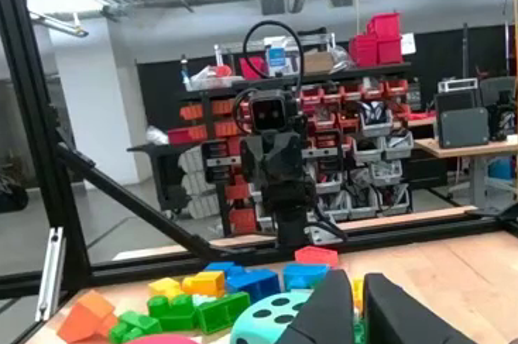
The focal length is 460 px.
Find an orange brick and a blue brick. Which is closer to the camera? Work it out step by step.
Orange brick: at (91, 310), depth ≈ 54.2 cm
Blue brick: at (260, 281), depth ≈ 61.5 cm
Depths: 54.2 < 61.5
Closer: orange brick
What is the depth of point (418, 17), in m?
4.976
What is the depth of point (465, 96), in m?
2.355
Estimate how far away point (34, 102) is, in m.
0.669
